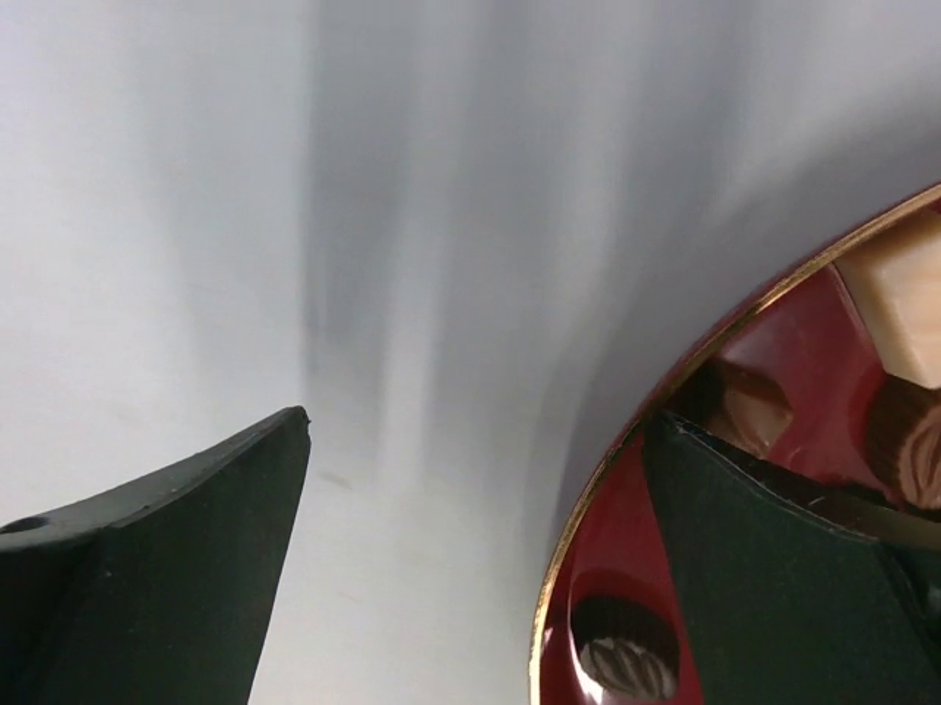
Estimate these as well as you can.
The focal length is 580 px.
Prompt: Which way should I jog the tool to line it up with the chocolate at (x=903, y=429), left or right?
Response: right

